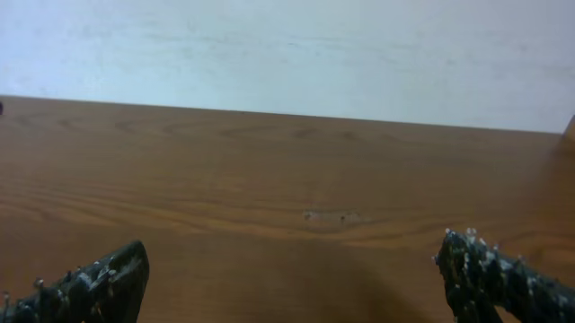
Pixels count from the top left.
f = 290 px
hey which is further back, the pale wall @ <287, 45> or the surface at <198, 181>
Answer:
The pale wall @ <287, 45>.
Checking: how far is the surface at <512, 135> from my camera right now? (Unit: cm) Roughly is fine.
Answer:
About 59 centimetres.
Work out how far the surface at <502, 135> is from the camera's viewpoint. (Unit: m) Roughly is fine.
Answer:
About 0.59 metres.
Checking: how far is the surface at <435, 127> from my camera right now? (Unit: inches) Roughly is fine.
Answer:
About 24 inches.
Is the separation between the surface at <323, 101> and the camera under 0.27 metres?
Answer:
No.
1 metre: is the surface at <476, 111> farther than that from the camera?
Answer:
No.
